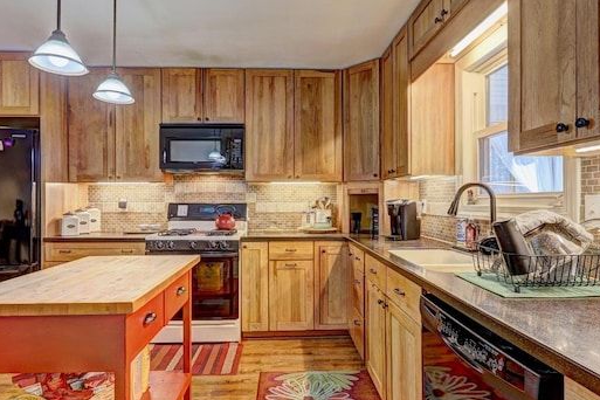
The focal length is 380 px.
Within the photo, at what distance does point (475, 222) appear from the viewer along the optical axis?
2217mm

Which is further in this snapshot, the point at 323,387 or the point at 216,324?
the point at 216,324

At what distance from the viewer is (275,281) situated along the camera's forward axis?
326 cm

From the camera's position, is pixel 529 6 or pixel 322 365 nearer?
pixel 529 6

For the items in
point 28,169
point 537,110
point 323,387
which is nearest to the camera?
point 537,110

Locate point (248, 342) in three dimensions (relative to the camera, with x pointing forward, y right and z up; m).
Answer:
(3.20, -0.44, -1.20)

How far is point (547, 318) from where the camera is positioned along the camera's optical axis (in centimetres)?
93

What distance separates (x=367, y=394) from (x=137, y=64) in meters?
3.25

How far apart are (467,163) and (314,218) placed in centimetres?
157

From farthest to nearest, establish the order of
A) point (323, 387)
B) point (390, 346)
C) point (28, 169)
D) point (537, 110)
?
point (28, 169), point (323, 387), point (390, 346), point (537, 110)

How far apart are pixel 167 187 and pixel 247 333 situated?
1620 mm

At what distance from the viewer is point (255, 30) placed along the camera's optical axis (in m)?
2.75

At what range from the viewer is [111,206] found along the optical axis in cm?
374

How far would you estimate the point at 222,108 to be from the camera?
3.48 m

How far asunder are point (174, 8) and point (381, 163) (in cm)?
197

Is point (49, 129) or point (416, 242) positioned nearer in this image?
point (416, 242)

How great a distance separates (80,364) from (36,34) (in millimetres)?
2714

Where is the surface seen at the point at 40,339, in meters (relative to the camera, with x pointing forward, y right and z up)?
(1.26, -0.87, -0.47)

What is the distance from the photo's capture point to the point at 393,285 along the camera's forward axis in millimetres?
1894

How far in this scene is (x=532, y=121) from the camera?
1.25m

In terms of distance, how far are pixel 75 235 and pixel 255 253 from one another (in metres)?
1.58

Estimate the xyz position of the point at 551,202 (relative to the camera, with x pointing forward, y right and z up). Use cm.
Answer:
(173, 114, -1)

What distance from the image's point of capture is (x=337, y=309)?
10.8ft
